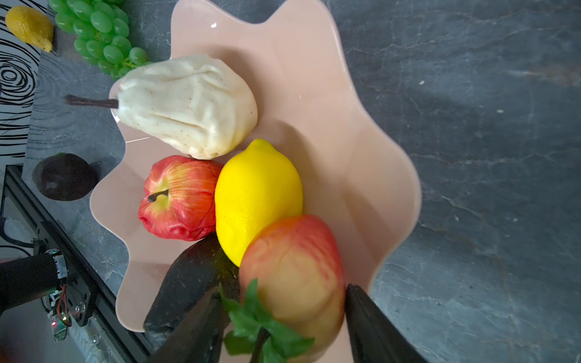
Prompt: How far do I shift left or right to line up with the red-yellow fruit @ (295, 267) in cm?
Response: right: 0.5

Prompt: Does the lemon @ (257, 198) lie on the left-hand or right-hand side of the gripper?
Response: left

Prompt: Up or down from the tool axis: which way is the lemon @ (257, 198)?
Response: up

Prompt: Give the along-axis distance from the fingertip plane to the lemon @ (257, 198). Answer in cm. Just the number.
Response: 4.1

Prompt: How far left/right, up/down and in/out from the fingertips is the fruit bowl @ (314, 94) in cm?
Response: right: 2.2, up: 7.5, forward: 7.8

